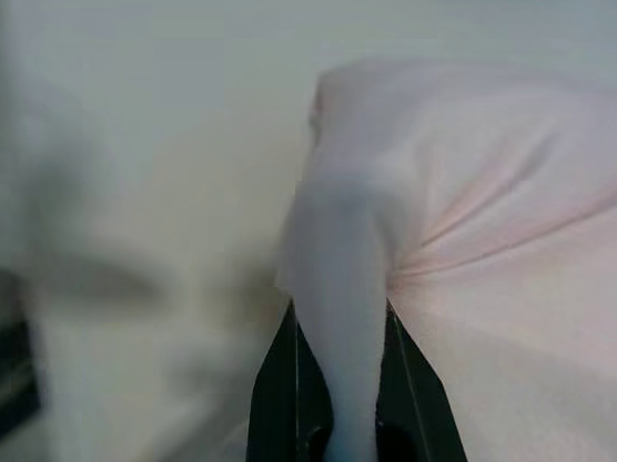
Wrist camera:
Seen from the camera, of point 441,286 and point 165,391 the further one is point 165,391.
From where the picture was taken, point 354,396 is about 70 millimeters away.
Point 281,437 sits 65 millimeters from the camera.
